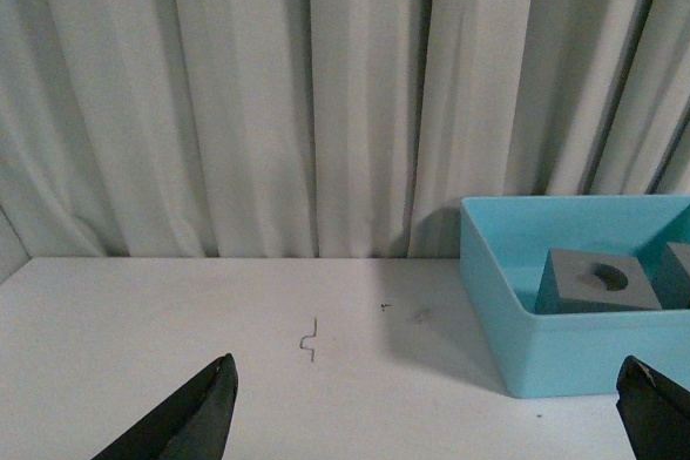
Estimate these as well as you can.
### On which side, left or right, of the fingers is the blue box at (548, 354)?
right

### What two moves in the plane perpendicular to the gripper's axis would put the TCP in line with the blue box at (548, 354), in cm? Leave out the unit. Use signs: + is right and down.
[14, 20]

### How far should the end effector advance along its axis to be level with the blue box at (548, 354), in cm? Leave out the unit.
23

